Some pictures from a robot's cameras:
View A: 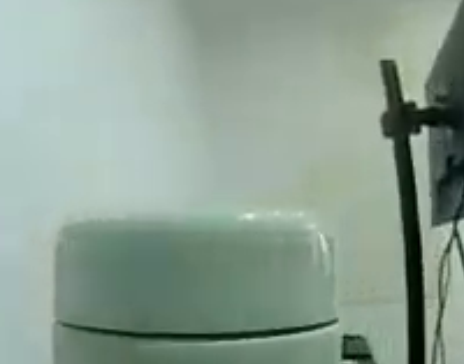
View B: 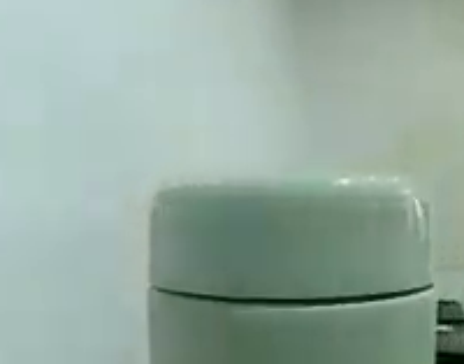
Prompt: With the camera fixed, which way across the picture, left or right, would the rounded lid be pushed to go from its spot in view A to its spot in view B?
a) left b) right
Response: b

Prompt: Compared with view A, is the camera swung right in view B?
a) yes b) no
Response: b

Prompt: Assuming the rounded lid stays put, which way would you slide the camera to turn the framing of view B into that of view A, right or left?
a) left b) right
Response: b

